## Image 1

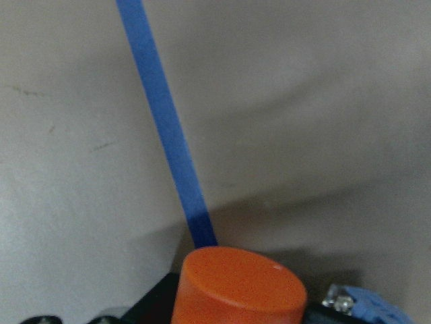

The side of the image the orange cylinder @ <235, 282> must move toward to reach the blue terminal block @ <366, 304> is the right.
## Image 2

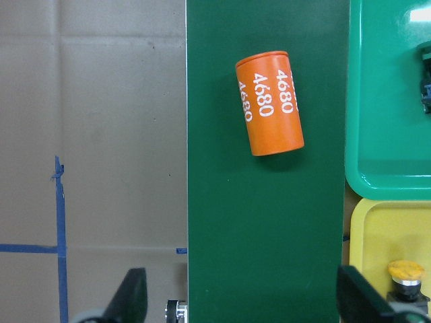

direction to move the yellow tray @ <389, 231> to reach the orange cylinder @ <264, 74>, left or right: left
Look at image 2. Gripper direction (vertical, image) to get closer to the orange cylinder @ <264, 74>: up.
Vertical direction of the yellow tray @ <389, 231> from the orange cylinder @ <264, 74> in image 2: down
